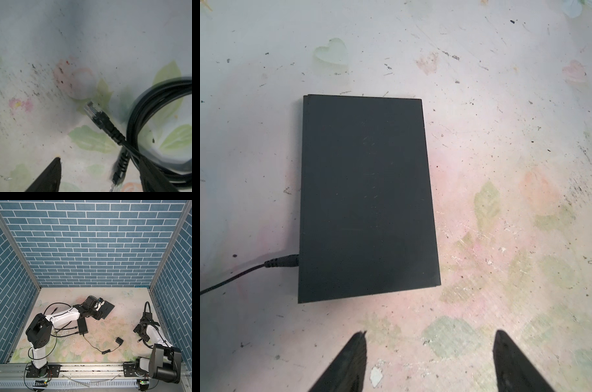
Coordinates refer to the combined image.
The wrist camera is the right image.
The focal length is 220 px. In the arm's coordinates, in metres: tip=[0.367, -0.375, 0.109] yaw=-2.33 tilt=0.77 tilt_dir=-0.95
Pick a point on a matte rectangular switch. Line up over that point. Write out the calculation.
Matte rectangular switch: at (366, 196)
Where the gripper would land: (405, 313)
Error right in the picture ≈ -0.035 m
Error up in the picture ≈ 0.084 m
Picture right, in the arm's axes = (cos(yaw), sin(yaw)) = (cos(-2.33), sin(-2.33)) = (-0.688, -0.725)
Picture up, in the arm's axes = (-sin(yaw), cos(yaw)) = (0.725, -0.688)
Move = error right × picture right + error up × picture up = -0.035 × (-0.688, -0.725) + 0.084 × (0.725, -0.688) = (0.085, -0.032) m
New position = tip + move = (0.367, -0.375) + (0.085, -0.032) = (0.452, -0.407) m
Length of the move = √(0.085² + (-0.032)²) = 0.091 m
Lined up already (within 0.02 m)? 0.091 ≥ 0.02, so no
